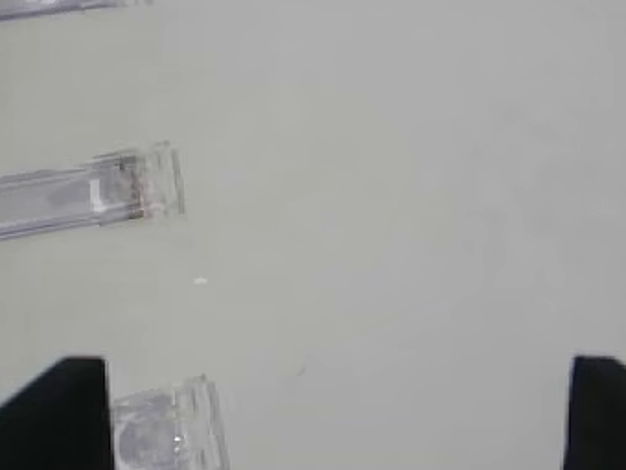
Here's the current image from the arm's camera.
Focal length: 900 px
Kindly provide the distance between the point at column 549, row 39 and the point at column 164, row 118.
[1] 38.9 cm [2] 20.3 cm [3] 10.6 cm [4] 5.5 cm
2

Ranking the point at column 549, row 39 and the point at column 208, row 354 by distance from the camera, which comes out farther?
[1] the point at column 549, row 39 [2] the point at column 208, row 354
1

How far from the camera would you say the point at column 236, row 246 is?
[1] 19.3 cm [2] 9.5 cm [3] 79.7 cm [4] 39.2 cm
4

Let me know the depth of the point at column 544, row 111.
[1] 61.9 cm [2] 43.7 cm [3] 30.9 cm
2

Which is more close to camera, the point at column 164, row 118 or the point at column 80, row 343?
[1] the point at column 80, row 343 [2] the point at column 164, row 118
1

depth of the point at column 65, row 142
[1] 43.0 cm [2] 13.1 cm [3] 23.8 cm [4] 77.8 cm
1

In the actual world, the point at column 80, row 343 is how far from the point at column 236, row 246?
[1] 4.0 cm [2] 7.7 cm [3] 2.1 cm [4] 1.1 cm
2

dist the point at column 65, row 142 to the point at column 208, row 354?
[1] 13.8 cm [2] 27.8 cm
1

